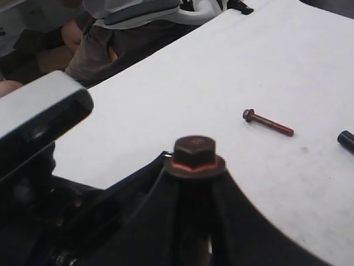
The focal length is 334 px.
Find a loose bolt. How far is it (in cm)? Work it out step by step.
Location: (266, 123)
Endpoints: (243, 113), (292, 130)
Size in pixels = √((292 − 243)² + (130 − 113)²) = 52 px
Actual size ≈ 7.2 cm
Distance from the camera = focal length × actual size / size in pixels = 334 × 7.2 / 52 = 46.2 cm
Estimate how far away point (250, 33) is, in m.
0.65
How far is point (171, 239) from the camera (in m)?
0.08
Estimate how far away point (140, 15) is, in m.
1.06
